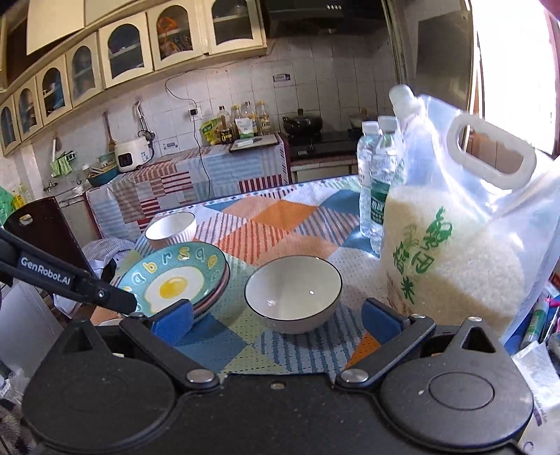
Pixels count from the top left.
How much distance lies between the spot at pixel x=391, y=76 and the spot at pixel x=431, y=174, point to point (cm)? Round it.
160 cm.

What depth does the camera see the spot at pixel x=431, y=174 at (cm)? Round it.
23 cm.

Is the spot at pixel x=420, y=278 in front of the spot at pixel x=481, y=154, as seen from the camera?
Yes.

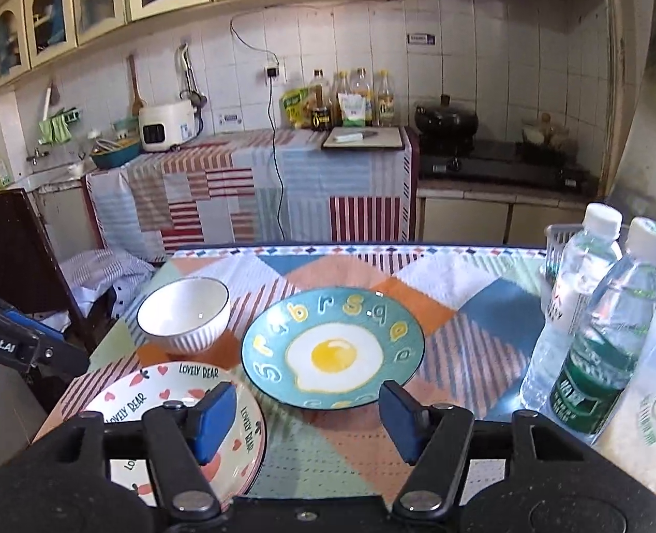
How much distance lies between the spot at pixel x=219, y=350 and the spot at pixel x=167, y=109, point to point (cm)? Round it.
135 cm.

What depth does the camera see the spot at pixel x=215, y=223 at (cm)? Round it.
146 cm.

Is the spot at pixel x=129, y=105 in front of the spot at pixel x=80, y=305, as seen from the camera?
No.

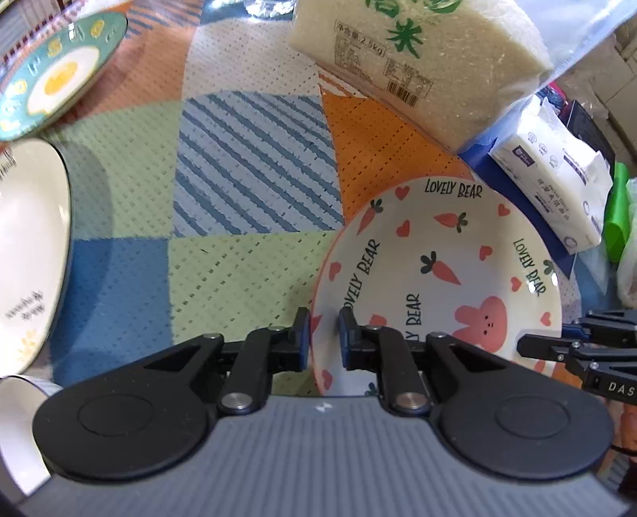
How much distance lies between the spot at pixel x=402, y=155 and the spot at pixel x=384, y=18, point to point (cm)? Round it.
11 cm.

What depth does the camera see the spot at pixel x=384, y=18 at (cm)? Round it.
15 cm.

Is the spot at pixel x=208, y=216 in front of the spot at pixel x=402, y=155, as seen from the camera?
Yes.

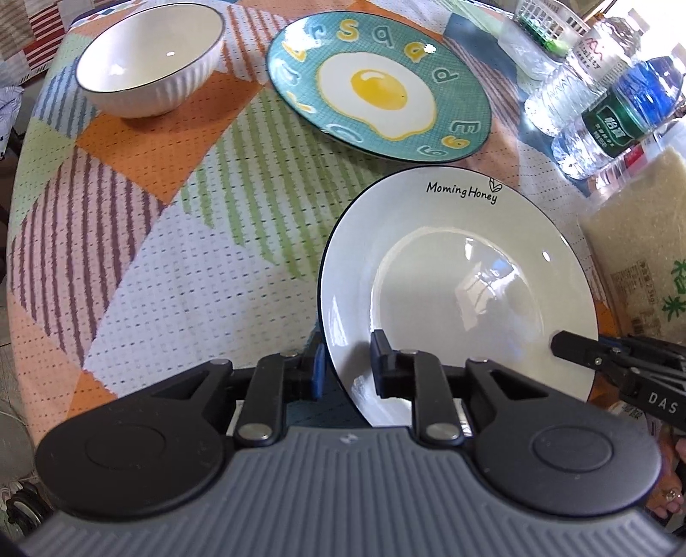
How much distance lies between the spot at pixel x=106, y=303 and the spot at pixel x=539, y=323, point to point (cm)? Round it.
29 cm.

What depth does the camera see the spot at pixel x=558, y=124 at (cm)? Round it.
29 cm.

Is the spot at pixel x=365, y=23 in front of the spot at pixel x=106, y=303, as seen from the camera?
No.

